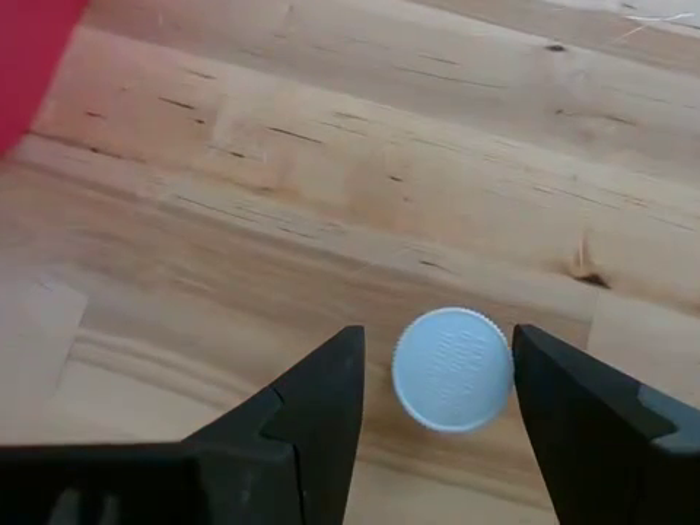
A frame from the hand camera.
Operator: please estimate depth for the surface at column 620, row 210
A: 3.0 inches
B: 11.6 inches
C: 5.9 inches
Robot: C
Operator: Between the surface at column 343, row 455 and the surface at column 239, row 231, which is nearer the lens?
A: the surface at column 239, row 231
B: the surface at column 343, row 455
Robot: B
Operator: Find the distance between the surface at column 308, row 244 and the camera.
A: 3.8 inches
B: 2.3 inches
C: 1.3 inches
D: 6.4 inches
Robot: D
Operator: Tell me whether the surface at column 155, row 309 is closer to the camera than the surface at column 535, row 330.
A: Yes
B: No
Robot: B
